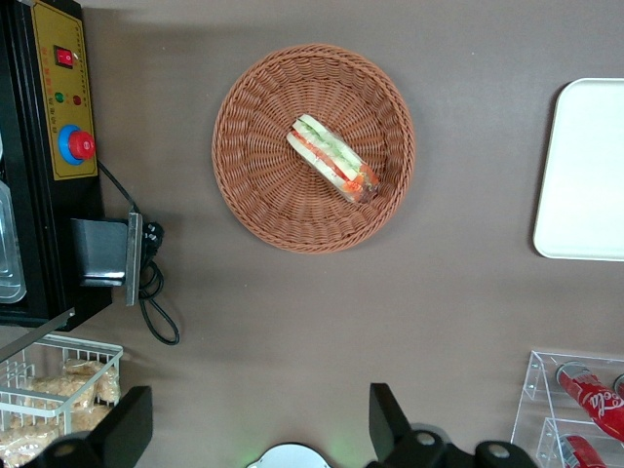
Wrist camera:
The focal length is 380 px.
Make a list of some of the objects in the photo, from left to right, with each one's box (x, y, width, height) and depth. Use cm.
1. black machine: [0, 0, 111, 330]; 51.7 cm
2. white wire basket: [0, 334, 123, 101]; 54.9 cm
3. clear plastic bin: [0, 180, 26, 123]; 54.7 cm
4. plastic-wrapped bread: [22, 375, 73, 35]; 64.7 cm
5. plastic-wrapped bread: [63, 359, 58, 45]; 67.3 cm
6. round wicker basket: [213, 44, 202, 210]; 60.5 cm
7. wrapped sandwich: [287, 114, 92, 89]; 50.8 cm
8. clear plastic bin: [511, 351, 113, 117]; 66.5 cm
9. white tray: [533, 79, 91, 182]; 58.0 cm
10. red soda can: [557, 362, 67, 80]; 54.7 cm

